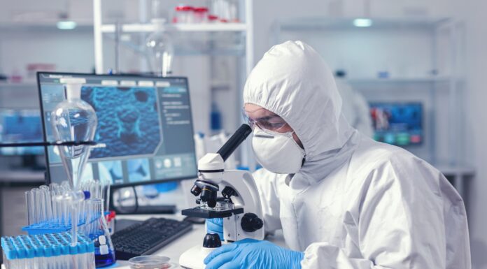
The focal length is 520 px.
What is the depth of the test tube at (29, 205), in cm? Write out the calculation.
Edge pixels: (28, 190), (30, 224)
True size ≈ 7.6 cm
Size in the image = √((30 - 28)² + (224 - 190)²) = 34 px
Depth = focal length · true size / size in the image = 520 · 7.6 / 34 = 116.2 cm
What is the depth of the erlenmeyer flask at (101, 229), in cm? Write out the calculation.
Edge pixels: (89, 198), (105, 267)
True size ≈ 16.3 cm
Size in the image = √((105 - 89)² + (267 - 198)²) = 71 px
Depth = focal length · true size / size in the image = 520 · 16.3 / 71 = 119.4 cm
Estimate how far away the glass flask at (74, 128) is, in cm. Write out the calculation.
Edge pixels: (61, 80), (80, 180)
True size ≈ 23.1 cm
Size in the image = √((80 - 61)² + (180 - 80)²) = 102 px
Depth = focal length · true size / size in the image = 520 · 23.1 / 102 = 117.8 cm
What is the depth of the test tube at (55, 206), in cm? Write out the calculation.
Edge pixels: (55, 192), (53, 220)
True size ≈ 6.2 cm
Size in the image = √((55 - 53)² + (220 - 192)²) = 28 px
Depth = focal length · true size / size in the image = 520 · 6.2 / 28 = 115.1 cm
